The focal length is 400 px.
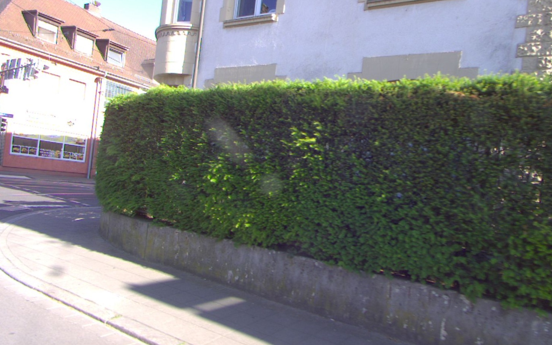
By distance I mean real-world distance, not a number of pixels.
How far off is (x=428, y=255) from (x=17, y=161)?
2884cm

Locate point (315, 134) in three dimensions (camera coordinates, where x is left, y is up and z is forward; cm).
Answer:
(-45, 40, 446)

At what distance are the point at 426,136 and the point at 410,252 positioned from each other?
1.10 metres

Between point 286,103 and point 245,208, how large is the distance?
135 centimetres

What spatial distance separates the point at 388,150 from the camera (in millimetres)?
3934

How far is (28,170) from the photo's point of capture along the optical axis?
27.1 m

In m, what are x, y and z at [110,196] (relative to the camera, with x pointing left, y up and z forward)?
(2.74, -0.40, 6.97)

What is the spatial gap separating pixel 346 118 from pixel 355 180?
2.30 ft

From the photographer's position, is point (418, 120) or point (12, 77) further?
point (12, 77)

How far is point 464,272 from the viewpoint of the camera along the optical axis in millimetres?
3490

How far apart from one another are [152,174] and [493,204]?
4622mm

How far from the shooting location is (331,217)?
424 cm

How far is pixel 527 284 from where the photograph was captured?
10.3ft

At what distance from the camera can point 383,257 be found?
3.91 meters

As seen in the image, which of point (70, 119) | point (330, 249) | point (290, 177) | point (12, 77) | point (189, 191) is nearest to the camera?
point (330, 249)

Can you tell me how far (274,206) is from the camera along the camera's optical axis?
471 centimetres

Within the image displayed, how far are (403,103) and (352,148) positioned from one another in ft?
2.28

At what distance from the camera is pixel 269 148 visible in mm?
4817

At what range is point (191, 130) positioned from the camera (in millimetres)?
5814

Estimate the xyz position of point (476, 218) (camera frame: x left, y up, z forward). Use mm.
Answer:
(-1803, -395, 3389)

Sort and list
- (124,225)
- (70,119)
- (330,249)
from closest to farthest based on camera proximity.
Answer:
1. (330,249)
2. (124,225)
3. (70,119)

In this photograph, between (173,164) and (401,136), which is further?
(173,164)

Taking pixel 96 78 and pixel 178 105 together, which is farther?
pixel 96 78
